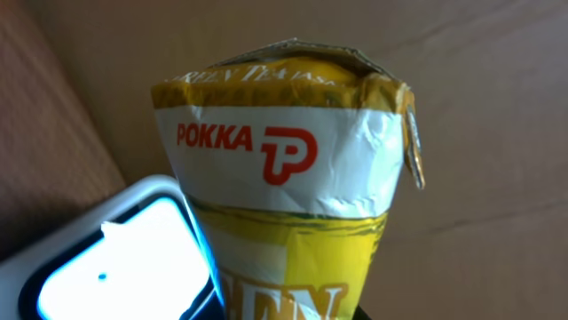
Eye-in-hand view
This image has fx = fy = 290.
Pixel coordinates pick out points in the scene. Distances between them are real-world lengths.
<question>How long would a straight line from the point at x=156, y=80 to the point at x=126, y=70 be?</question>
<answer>2.8 cm</answer>
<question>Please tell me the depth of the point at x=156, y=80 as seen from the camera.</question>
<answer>23.5 cm</answer>
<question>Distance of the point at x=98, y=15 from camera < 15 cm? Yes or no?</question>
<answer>No</answer>
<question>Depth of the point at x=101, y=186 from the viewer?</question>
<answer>22.9 cm</answer>
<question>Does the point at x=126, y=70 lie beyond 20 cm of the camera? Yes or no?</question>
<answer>Yes</answer>
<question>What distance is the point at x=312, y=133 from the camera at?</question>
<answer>5.4 cm</answer>
